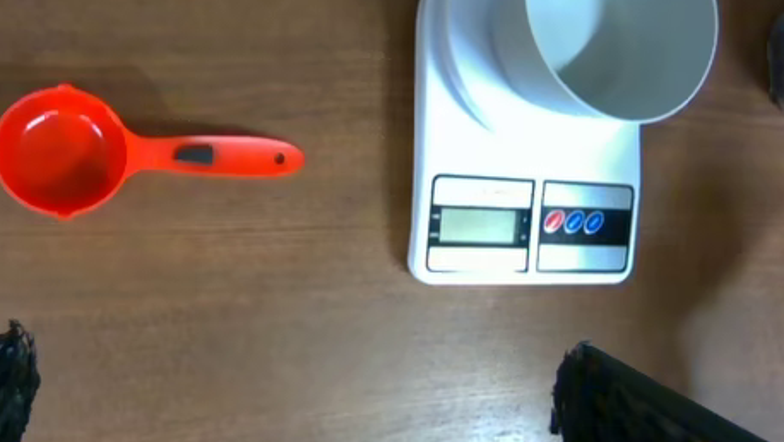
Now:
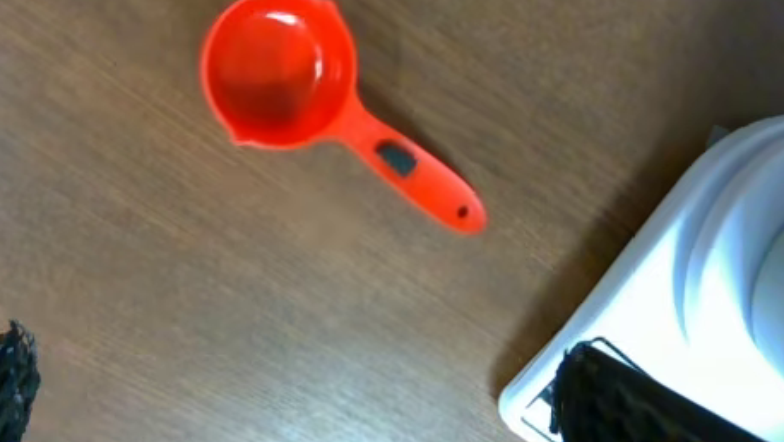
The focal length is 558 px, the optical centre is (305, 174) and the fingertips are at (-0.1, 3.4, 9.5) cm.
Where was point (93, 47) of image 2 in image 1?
out of view
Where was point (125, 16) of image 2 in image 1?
out of view
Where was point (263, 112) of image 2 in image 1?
[78, 186]
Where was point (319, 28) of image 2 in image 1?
[73, 106]
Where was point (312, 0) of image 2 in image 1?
[50, 92]
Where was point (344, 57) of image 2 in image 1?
[103, 113]
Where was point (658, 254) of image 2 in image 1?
[430, 89]
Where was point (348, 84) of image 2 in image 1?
[120, 129]
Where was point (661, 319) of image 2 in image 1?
[469, 131]
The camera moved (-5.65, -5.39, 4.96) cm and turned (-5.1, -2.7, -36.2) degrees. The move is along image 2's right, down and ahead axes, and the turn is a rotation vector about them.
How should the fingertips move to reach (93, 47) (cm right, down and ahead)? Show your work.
Match in image 1: out of view, so can't triangulate
Depth by eye ≈ 21.7 cm
Right of the camera = (x - centre x) · depth / focal length = (93 - 305) · 21.7 / 558 = -8.2 cm
Down from the camera = (y - centre y) · depth / focal length = (47 - 174) · 21.7 / 558 = -4.9 cm
Offset = (right, down, depth) - fingertips = (-8.2, -4.9, 21.7) - (-0.1, 3.4, 9.5) = (-8.1, -8.3, 12.2) cm
Between the fingers? no
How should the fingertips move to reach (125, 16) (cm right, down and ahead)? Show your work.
Match in image 1: out of view, so can't triangulate
Depth by eye ≈ 21.8 cm
Right of the camera = (x - centre x) · depth / focal length = (125 - 305) · 21.8 / 558 = -7.0 cm
Down from the camera = (y - centre y) · depth / focal length = (16 - 174) · 21.8 / 558 = -6.2 cm
Offset = (right, down, depth) - fingertips = (-7.0, -6.2, 21.8) - (-0.1, 3.4, 9.5) = (-6.9, -9.6, 12.3) cm
Between the fingers? no
